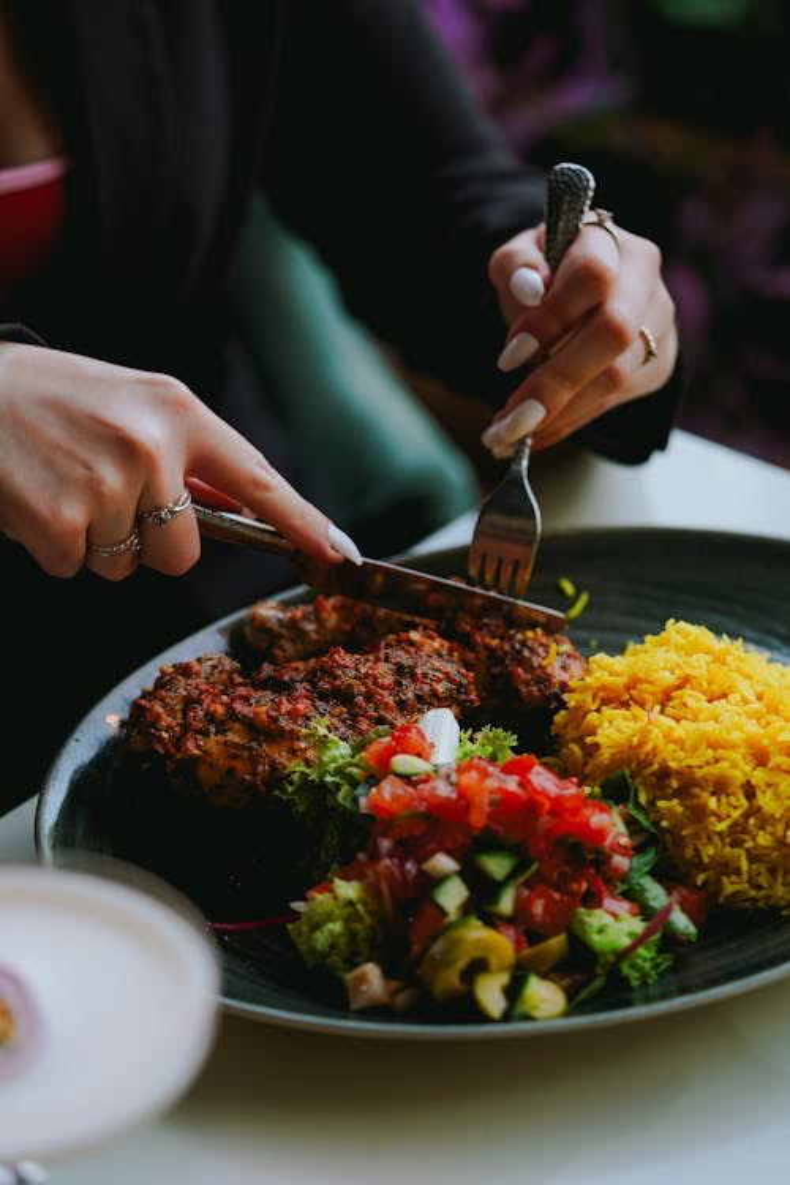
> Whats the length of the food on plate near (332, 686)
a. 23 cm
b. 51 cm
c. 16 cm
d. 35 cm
c. 16 cm
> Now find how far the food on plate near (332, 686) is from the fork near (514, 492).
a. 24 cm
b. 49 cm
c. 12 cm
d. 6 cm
c. 12 cm
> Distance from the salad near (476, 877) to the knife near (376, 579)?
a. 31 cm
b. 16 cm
b. 16 cm
